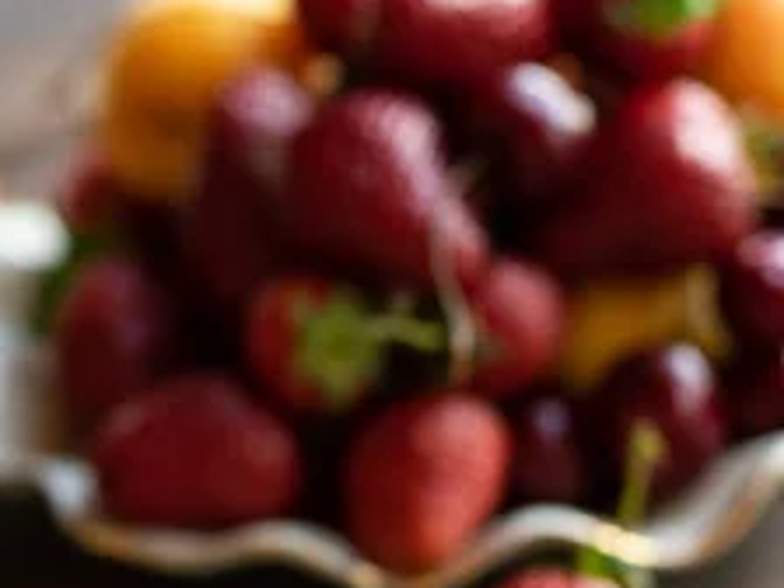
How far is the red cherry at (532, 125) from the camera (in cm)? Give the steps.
Edge pixels: (532, 61), (532, 207)
Physical span ≈ 3.0 cm
Span in the image = 207 - 61 = 146 px
Focal length ≈ 4370 px
Distance = focal length · physical span / span in the image = 4370 · 3.0 / 146 = 89.8 cm
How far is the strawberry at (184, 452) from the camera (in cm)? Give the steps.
Edge pixels: (91, 456), (300, 456)
Physical span ≈ 4.2 cm
Span in the image = 300 - 91 = 209 px
Distance = focal length · physical span / span in the image = 4370 · 4.2 / 209 = 87.8 cm
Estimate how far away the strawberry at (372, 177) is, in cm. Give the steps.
Edge pixels: (286, 230), (482, 230)
Physical span ≈ 3.9 cm
Span in the image = 482 - 286 = 196 px
Distance = focal length · physical span / span in the image = 4370 · 3.9 / 196 = 87.0 cm
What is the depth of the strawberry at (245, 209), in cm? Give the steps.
Edge pixels: (272, 69), (230, 317)
Physical span ≈ 5.2 cm
Span in the image = √((272 - 230)² + (317 - 69)²) = 252 px
Distance = focal length · physical span / span in the image = 4370 · 5.2 / 252 = 90.2 cm
